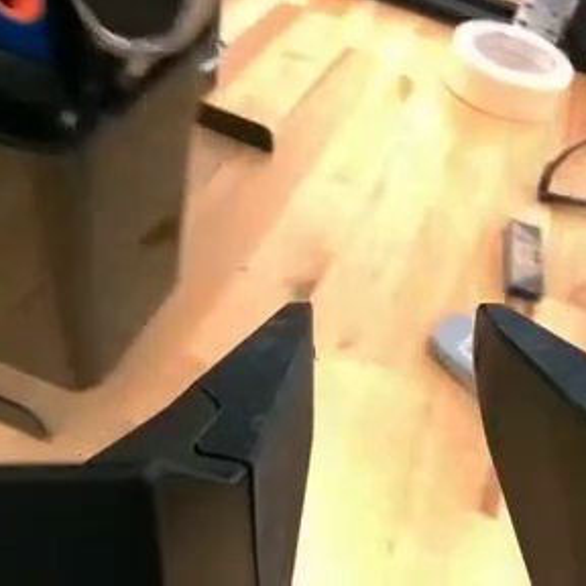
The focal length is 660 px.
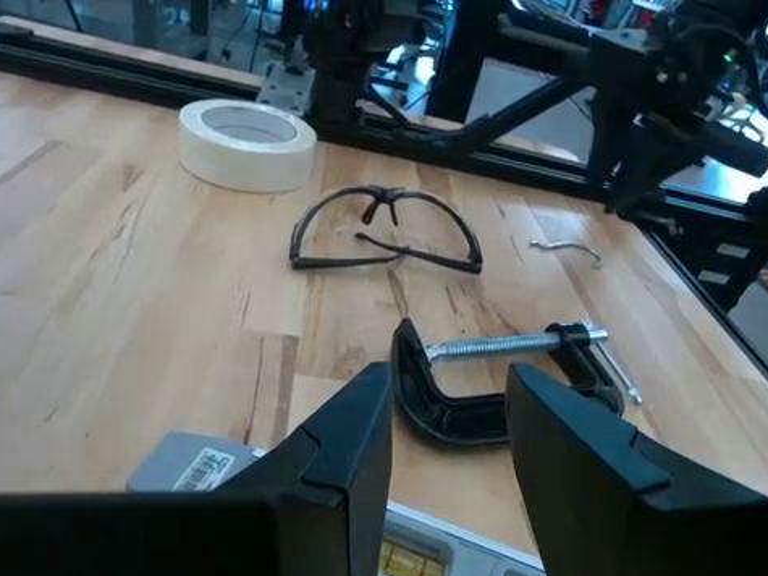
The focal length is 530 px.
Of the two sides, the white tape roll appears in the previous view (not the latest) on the right.
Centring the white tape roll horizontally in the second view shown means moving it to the right.
